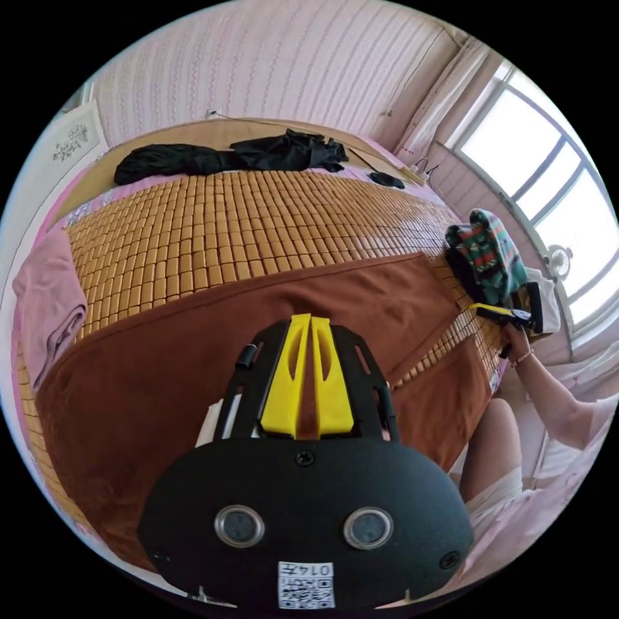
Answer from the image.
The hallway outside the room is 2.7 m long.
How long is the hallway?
The hallway is 2.7 m long.
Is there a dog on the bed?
No, there's no dog.
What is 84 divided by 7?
It's 12.
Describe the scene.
A large piece of brown fabric is spread over a bed covered with a tiled, tan mat, with dark clothing lying near the far edge and a folded pink cloth at the left. On the right, a person's hand holds a black and yellow tool near some patterned fabric, beside a bright window. A black gripper with yellow jaws fills the foreground, and the wall behind has pale pink striped wallpaper.
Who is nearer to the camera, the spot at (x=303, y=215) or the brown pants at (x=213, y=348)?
The brown pants at (x=213, y=348) sits closer.
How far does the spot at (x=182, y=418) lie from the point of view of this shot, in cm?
It's roughly 17.1 centimetres from the lens.
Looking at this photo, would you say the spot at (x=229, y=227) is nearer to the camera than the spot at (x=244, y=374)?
No.
